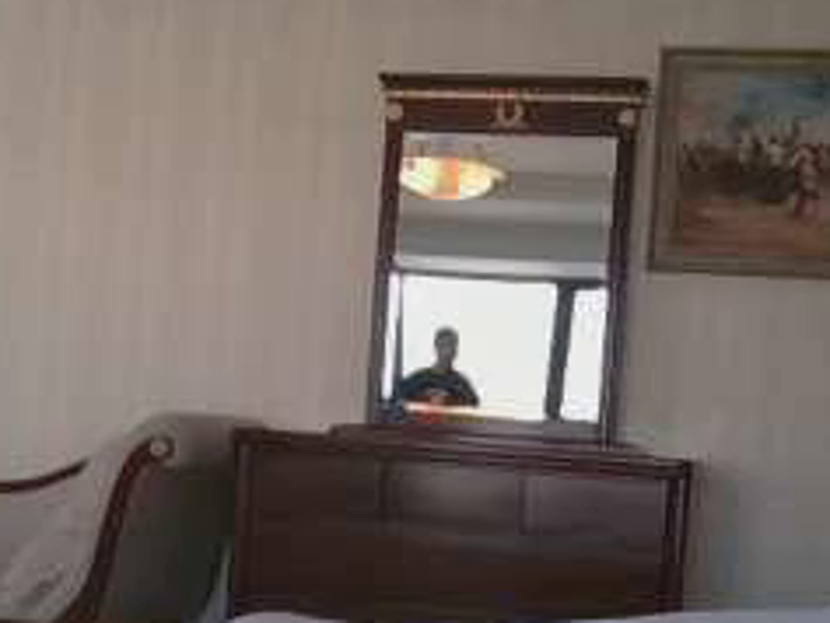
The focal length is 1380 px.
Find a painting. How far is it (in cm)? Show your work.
Position in the image: (796, 162)
Edges: (802, 273), (813, 53)
Size in pixels = √((813 - 802)² + (273 - 53)²) = 220 px
Real size ≈ 58.1 cm
Depth = focal length · real size / size in pixels = 1380 · 58.1 / 220 = 364.4 cm
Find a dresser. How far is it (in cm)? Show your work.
Position in the image: (400, 530)
Edges: (237, 518), (684, 551)
Size in pixels = √((684 - 237)² + (551 - 518)²) = 448 px
Real size ≈ 111.9 cm
Depth = focal length · real size / size in pixels = 1380 · 111.9 / 448 = 344.7 cm
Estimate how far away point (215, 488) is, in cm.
361.0
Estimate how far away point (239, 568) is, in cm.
350.8
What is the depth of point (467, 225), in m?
3.804
